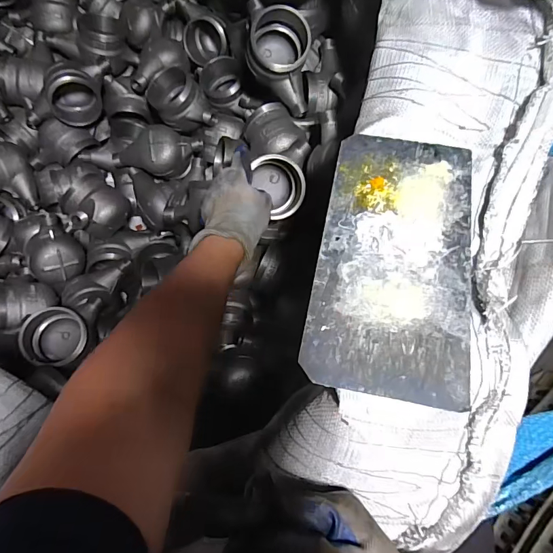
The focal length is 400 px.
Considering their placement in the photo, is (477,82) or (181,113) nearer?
(477,82)

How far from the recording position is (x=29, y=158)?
0.713 meters

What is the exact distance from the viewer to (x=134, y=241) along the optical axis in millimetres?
685

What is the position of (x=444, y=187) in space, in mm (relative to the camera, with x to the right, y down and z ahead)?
(147, -78, 348)

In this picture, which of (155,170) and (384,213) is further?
(155,170)

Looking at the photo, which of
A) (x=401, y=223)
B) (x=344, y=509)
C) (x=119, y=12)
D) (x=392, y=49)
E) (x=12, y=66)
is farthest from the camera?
(x=119, y=12)

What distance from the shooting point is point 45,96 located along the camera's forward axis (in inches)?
25.78

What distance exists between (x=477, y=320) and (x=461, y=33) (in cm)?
26.8

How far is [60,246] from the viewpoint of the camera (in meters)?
0.630

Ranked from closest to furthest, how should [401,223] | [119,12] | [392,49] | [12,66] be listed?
[401,223] → [392,49] → [12,66] → [119,12]

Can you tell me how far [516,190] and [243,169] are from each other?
0.268 m

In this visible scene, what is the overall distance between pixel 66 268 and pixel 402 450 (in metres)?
0.571

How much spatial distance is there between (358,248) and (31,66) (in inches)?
26.24

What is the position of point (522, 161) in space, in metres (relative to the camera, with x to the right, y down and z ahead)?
(0.210, -0.098, 0.338)

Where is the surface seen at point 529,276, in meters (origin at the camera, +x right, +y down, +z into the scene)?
(0.205, 0.000, 0.321)

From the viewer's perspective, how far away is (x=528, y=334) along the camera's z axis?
306mm

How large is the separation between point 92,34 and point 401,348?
0.701 m

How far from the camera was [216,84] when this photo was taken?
714mm

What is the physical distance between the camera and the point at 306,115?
0.572m

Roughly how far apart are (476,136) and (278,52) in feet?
1.121

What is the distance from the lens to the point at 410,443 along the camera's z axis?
0.942 feet

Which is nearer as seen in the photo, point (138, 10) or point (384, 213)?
point (384, 213)

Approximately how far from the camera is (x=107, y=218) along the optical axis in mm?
623
